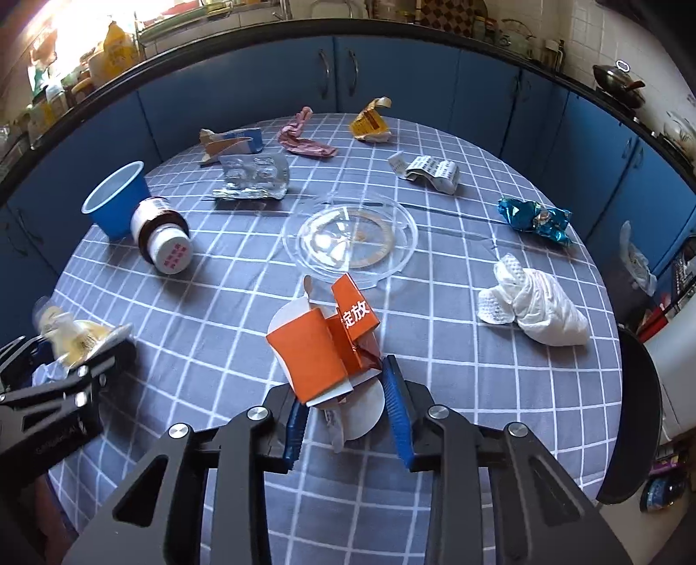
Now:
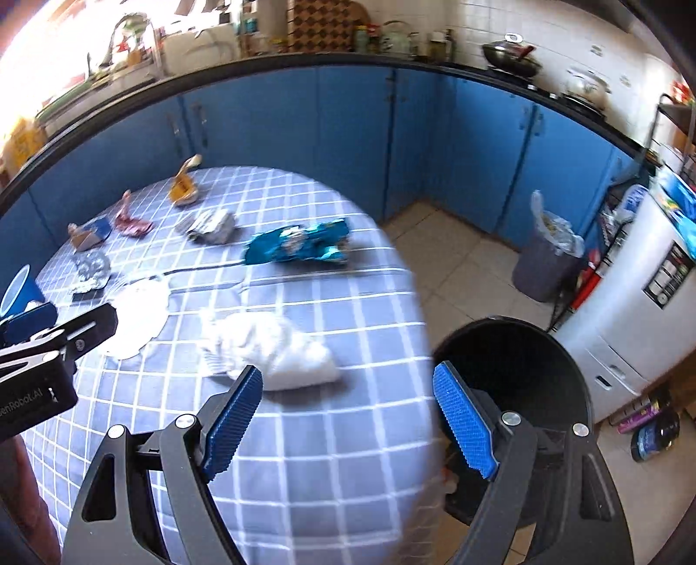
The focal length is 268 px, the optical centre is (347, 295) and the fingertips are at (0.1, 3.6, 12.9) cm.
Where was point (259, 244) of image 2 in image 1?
[514, 208]
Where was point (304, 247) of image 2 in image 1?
[546, 225]
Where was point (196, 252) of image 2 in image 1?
[420, 193]
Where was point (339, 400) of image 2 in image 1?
[582, 361]
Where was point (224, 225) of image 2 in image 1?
[454, 177]
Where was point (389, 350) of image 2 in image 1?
[602, 329]
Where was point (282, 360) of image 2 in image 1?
[571, 319]
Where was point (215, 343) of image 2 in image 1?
[523, 291]
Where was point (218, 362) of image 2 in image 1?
[505, 312]
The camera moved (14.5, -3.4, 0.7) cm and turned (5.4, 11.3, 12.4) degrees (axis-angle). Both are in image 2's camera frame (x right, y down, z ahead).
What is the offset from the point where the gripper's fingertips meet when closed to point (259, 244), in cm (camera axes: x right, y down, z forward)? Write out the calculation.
In image 1: (514, 208)
Lens distortion: too large to triangulate
Estimated depth ≈ 18.9 cm
Right of the camera ≈ -6.5 cm
Down from the camera ≈ -3.8 cm
From the fingertips = (right, down, depth) - fingertips = (-6.5, -3.8, 18.9) - (0.1, 3.6, 12.9) = (-6.6, -7.4, 6.0) cm
Is that point where the fingertips would close? no
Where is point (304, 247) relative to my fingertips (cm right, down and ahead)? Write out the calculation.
In image 1: (546, 225)
Lens distortion: too large to triangulate
Estimated depth ≈ 19.7 cm
Right of the camera = (x - centre x) · depth / focal length = (304 - 347) · 19.7 / 268 = -3.2 cm
Down from the camera = (y - centre y) · depth / focal length = (247 - 295) · 19.7 / 268 = -3.5 cm
From the fingertips = (right, down, depth) - fingertips = (-3.2, -3.5, 19.7) - (0.1, 3.6, 12.9) = (-3.3, -7.1, 6.8) cm
Is that point where the fingertips would close? no
